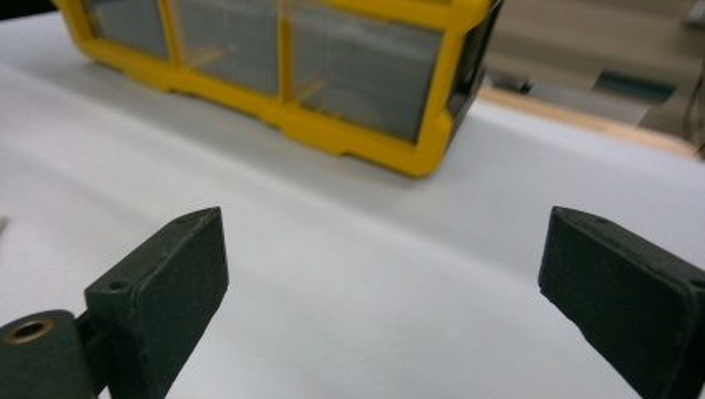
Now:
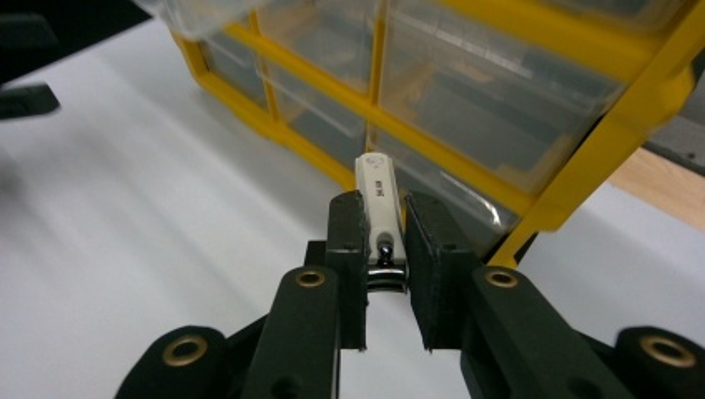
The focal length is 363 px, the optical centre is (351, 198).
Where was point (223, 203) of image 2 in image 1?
[114, 141]
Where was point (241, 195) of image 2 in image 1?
[139, 134]
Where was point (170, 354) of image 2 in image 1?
on the gripper
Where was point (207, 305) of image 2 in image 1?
[87, 227]
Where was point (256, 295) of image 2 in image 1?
[159, 211]
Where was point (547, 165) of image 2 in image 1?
out of view
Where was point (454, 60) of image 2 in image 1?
out of view
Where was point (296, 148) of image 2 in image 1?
[204, 88]
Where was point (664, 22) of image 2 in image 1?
out of view
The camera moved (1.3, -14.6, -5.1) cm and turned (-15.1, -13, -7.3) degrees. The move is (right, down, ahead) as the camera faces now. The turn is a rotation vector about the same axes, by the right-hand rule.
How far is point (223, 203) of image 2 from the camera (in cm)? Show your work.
In image 1: (114, 141)
Lens distortion: small
With the camera's turn undone = (114, 141) rotated by (15.1, 13, 7.3) degrees = (218, 24)
Parallax in y = 24 - 203 = -179 px
Pixels from centre = 24 - 198 = -174 px
Depth = (focal length * move down - pixels from centre * move ahead) / parallax = (363 * (-14.6) - (-174) * (-5.1)) / (-179) = (-5299.8 - 887.4) / (-179) = -6187.2 / (-179) = 34.6 cm
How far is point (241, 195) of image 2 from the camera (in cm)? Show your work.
In image 1: (139, 134)
Lens distortion: small
With the camera's turn undone = (139, 134) rotated by (15.1, 13, 7.3) degrees = (240, 18)
Parallax in y = 18 - 195 = -177 px
Pixels from centre = 18 - 198 = -180 px
Depth = (focal length * move down - pixels from centre * move ahead) / parallax = (363 * (-14.6) - (-180) * (-5.1)) / (-177) = (-5299.8 - 918) / (-177) = -6217.8 / (-177) = 35.1 cm
